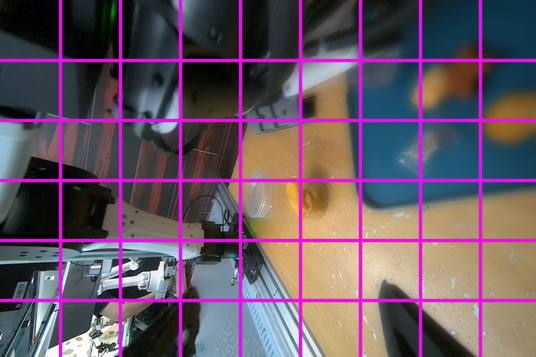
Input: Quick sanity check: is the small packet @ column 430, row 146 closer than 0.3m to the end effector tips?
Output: Yes
